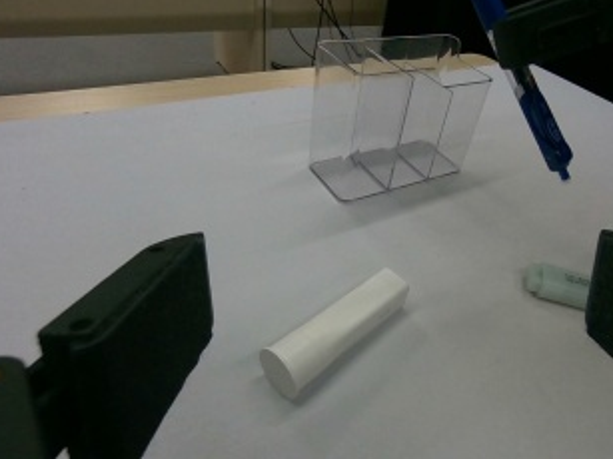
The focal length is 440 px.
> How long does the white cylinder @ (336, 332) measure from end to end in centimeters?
9.0 centimeters, roughly.
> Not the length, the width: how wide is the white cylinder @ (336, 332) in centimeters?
Something like 2.4 centimeters.
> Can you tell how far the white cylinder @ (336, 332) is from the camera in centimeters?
Maybe 21.5 centimeters.
